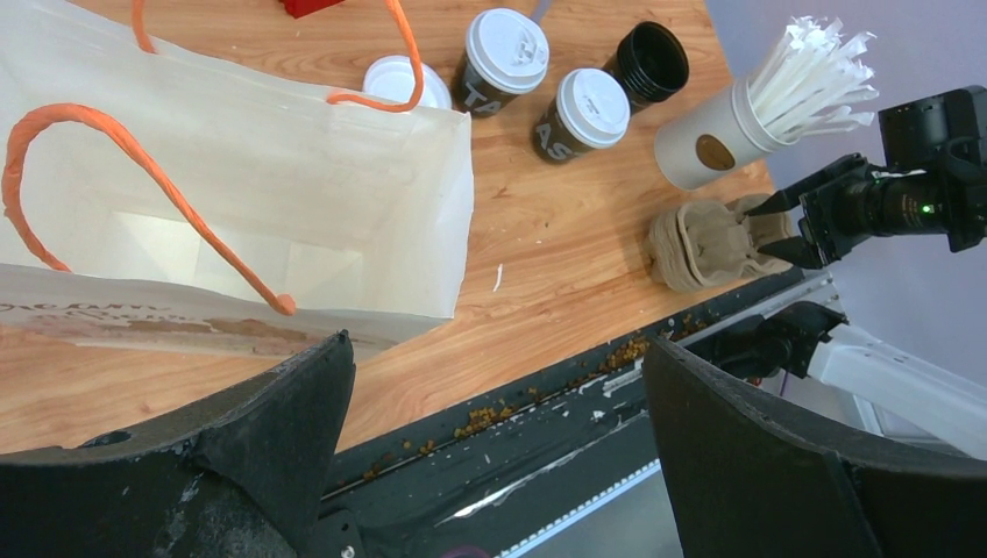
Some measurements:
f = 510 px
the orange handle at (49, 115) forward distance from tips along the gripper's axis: 20 mm.
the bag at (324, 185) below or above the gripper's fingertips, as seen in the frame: Above.
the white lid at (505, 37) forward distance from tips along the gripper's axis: 424 mm.
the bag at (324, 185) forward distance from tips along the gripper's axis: 184 mm.
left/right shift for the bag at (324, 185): Left by 120 mm.
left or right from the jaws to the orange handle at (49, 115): Left.
